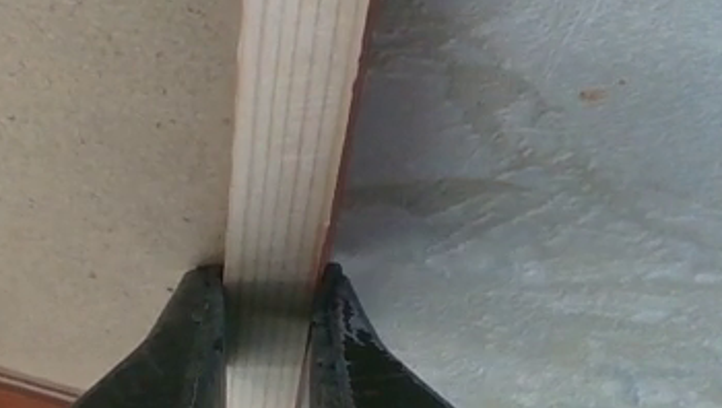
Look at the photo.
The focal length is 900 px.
**Question:** The spot at pixel <54, 316> is how far from the camera?
A. 11 inches B. 7 inches
**Answer:** B

**Question:** Would the spot at pixel <477, 124> be farther from the viewpoint than the spot at pixel <46, 355>?
A. Yes B. No
**Answer:** B

**Question:** How far is the spot at pixel <582, 137> from where the picture was taken?
A. 5 inches B. 10 inches
**Answer:** A

**Question:** Please report the distance between the lens and the spot at pixel <467, 345>.
A. 32 inches B. 3 inches C. 15 inches D. 7 inches
**Answer:** D

